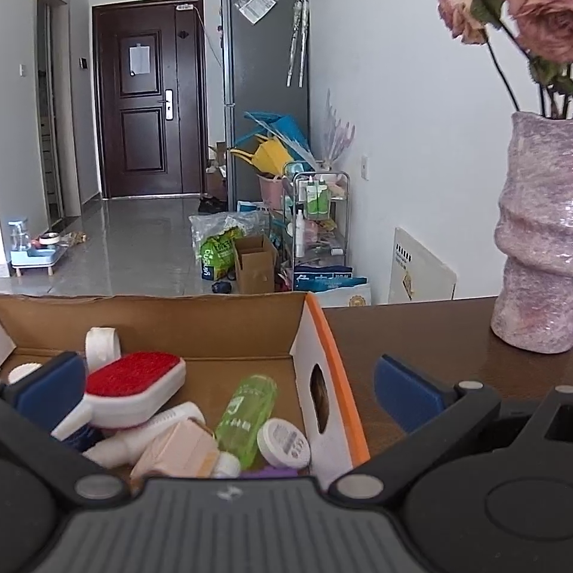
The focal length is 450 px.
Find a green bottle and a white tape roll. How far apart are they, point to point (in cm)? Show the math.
Green bottle: at (248, 418), depth ~ 28.8 cm
White tape roll: at (102, 345), depth ~ 36.7 cm
Difference in the image plane ~ 12.7 cm
Depth difference = 36.7 - 28.8 = 7.9 cm
Total distance = sqrt(difference in the image plane**2 + depth difference**2) = sqrt(12.7**2 + 7.9**2) = 15.0 cm
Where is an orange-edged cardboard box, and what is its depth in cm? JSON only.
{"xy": [335, 376], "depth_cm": 27.2}
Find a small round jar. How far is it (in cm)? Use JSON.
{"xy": [282, 442], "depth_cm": 27.6}
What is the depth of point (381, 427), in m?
0.310
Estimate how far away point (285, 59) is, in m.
2.671
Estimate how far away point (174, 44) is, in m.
4.158
